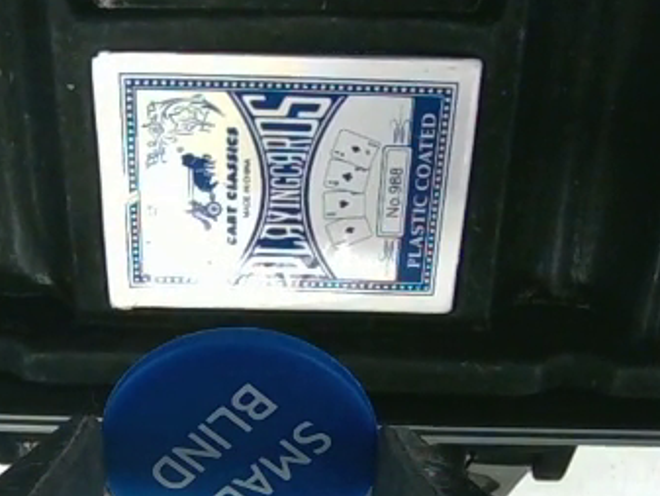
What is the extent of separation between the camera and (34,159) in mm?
215

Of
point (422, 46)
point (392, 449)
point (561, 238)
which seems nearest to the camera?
point (392, 449)

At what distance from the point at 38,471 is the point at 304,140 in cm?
12.0

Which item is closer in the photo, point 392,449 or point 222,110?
point 392,449

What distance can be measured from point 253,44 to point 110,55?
0.111ft

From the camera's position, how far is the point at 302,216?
0.22 m

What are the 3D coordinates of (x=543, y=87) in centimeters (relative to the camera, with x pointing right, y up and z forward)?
(5.0, 3.8, 21.3)

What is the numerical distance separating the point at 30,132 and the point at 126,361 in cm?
6.3

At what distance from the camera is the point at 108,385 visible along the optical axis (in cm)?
21.8

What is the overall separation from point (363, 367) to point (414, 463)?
104mm

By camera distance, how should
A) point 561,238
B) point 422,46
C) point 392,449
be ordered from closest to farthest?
point 392,449 → point 422,46 → point 561,238

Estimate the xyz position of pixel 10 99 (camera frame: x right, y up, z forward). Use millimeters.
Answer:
(-80, 37, 210)

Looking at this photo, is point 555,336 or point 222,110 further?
point 555,336

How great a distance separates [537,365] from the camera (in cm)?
22.0

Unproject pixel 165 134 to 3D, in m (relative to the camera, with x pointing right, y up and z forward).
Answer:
(-0.040, 0.027, 0.208)

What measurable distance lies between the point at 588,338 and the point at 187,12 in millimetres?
131

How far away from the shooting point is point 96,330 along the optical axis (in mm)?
225

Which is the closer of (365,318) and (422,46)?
(422,46)

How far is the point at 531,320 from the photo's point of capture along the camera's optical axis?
234mm

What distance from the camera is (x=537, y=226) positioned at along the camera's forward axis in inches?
8.90

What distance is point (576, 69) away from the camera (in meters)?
0.21

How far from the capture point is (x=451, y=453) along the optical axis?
224mm

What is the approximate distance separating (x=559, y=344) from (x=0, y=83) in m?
0.16
